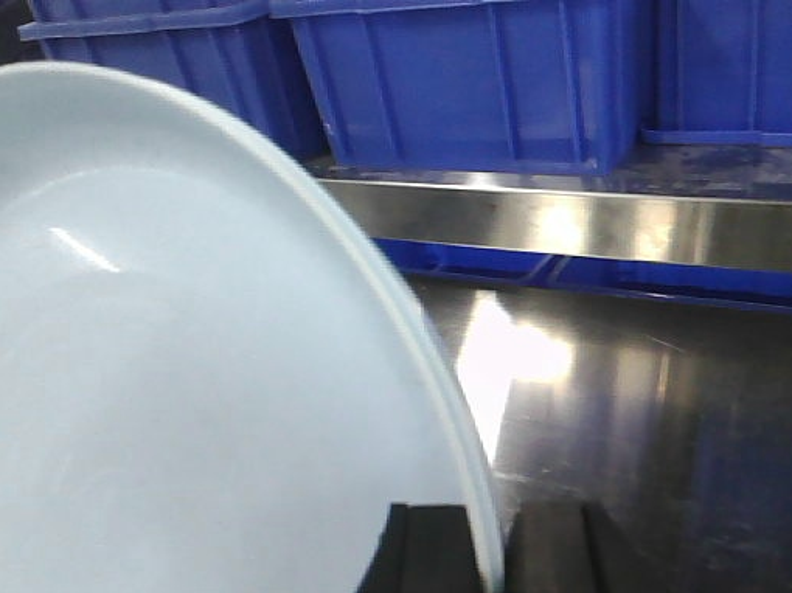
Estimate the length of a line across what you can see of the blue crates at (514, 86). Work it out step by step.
True size ≈ 32.0 cm
Edges: (311, 86), (640, 86)
Apparent size = 640 - 311 = 329 px
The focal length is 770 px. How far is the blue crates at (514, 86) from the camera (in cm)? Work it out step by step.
Distance = focal length * true size / apparent size = 770 * 32.0 / 329 = 74.9 cm
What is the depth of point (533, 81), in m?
0.674
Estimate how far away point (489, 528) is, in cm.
10.3
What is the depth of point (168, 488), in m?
0.162
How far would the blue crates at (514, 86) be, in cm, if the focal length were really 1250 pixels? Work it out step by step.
Distance = focal length * true size / apparent size = 1250 * 32.0 / 329 = 121.6 cm
